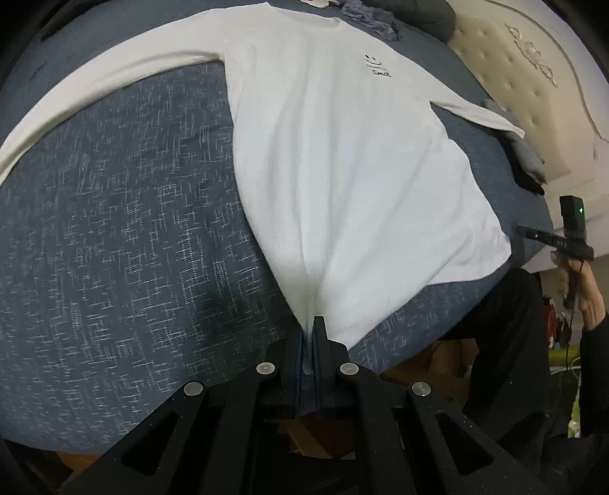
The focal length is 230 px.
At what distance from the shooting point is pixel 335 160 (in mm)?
237

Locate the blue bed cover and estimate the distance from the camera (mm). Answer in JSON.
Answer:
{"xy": [113, 228], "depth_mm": 155}

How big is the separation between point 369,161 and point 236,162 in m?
0.156

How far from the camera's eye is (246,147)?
204 mm

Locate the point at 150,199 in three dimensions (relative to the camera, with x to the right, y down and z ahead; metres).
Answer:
(-0.138, -0.054, 0.173)

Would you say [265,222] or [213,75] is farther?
[213,75]

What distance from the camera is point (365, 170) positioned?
0.254m

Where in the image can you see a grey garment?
[529, 160]

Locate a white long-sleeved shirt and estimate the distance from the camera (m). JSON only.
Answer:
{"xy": [342, 160], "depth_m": 0.242}

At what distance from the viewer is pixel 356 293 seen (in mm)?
206

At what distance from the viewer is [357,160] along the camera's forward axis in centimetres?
25.2

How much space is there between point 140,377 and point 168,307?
0.223ft

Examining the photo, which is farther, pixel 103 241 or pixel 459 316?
pixel 459 316

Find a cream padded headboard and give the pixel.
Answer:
(513, 68)

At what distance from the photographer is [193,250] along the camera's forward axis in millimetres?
179

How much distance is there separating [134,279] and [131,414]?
0.122 m

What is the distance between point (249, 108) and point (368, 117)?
6.74 inches

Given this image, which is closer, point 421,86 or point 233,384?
point 233,384

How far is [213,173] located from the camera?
0.651 feet

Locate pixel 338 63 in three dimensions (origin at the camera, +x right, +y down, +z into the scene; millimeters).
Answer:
(58, -340, 297)

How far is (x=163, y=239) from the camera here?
0.562 feet
